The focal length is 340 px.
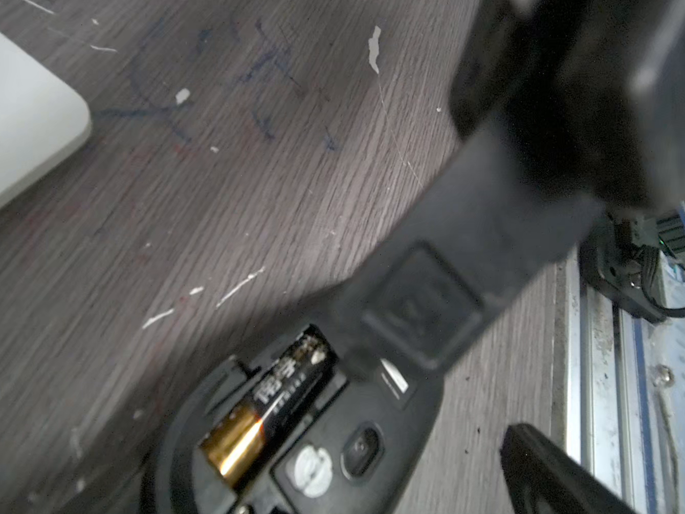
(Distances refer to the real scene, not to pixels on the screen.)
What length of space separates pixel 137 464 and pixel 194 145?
97 millimetres

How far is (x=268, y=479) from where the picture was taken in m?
0.076

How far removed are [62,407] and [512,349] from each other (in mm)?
177

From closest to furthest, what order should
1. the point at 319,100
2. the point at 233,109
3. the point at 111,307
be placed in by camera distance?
the point at 111,307
the point at 233,109
the point at 319,100

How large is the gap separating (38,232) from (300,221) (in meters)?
0.082

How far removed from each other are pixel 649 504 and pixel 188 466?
0.746ft

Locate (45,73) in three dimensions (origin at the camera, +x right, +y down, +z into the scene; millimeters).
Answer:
(-91, -53, 102)

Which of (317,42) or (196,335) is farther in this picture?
(317,42)

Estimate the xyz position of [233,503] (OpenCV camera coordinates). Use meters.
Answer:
(-0.023, 0.048, 0.073)

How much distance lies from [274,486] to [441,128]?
0.181 m

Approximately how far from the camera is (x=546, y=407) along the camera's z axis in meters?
0.169

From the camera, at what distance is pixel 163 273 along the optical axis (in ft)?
0.360

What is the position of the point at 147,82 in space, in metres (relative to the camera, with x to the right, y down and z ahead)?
(-0.073, -0.061, 0.126)

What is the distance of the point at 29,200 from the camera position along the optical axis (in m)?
0.099

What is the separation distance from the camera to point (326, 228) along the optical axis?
142mm

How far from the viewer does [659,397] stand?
0.208 meters

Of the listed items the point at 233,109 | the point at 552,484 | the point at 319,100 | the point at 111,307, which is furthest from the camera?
the point at 319,100

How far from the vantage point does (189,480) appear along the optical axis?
0.240 ft

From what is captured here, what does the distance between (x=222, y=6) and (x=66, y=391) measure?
153 millimetres

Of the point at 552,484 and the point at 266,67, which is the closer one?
the point at 552,484

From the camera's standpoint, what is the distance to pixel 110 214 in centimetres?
10.8

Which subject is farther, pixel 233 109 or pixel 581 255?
pixel 581 255

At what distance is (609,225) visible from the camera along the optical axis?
0.222 meters
